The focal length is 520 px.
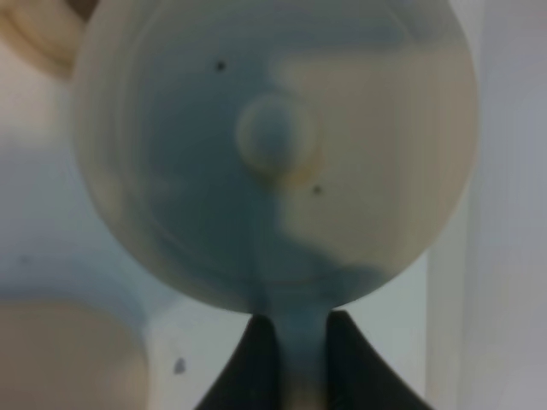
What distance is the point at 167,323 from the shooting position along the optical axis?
0.729ft

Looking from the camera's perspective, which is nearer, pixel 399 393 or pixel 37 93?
pixel 399 393

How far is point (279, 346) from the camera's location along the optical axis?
10.6cm

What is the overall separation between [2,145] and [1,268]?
3.9cm

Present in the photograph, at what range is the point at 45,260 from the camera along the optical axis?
0.573 ft

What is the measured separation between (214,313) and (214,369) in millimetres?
31

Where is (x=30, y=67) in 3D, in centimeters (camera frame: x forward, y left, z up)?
(15.6, 7.3, 4.1)

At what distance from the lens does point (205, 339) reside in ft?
0.79

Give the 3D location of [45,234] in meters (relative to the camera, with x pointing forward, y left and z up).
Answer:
(0.173, 0.076, -0.009)

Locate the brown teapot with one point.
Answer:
[275,136]

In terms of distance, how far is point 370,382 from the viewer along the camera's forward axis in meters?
0.09

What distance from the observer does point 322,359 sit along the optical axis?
4.19 inches

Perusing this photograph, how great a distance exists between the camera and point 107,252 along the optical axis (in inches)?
7.46

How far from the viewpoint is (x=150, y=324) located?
0.21m

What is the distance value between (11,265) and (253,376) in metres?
0.11

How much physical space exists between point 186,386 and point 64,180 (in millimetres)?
117

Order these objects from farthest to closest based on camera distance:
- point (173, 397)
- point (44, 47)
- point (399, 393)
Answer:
point (173, 397), point (44, 47), point (399, 393)
